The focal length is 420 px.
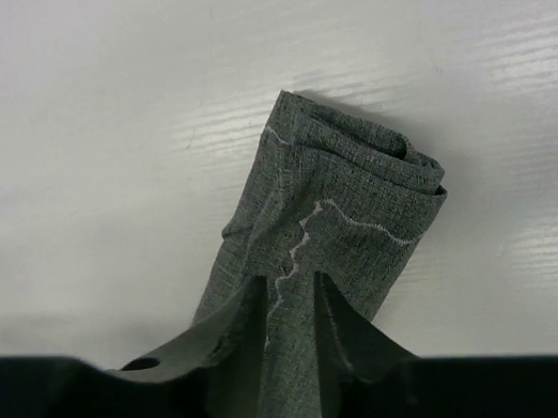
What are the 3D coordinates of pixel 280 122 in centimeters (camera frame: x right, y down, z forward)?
(0.1, -3.8, 18.7)

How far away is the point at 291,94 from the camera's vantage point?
0.184 metres

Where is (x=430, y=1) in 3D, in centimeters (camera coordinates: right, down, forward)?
(6.2, -8.4, 17.1)

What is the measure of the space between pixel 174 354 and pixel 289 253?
120 millimetres

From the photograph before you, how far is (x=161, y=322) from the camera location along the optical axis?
26.4 centimetres

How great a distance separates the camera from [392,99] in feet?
0.608

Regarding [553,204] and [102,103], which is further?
[102,103]

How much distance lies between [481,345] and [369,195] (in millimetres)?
97

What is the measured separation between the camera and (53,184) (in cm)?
26.8

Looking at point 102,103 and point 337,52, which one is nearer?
point 337,52

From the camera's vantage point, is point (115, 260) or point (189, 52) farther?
point (115, 260)

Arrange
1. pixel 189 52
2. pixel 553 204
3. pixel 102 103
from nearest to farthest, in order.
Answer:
pixel 553 204, pixel 189 52, pixel 102 103

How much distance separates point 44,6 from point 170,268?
0.157m

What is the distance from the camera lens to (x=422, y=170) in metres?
0.159

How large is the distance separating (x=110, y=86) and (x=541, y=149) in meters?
0.214

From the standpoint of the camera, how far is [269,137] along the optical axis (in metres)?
0.192

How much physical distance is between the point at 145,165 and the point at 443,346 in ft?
0.606

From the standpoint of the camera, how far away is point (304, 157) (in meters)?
0.180

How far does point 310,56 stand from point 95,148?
5.35 inches

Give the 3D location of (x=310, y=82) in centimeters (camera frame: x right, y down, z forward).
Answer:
(1.5, -5.8, 19.7)

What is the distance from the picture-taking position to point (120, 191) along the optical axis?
0.251m

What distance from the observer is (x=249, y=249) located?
20.6 centimetres

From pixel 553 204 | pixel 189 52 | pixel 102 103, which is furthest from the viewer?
pixel 102 103
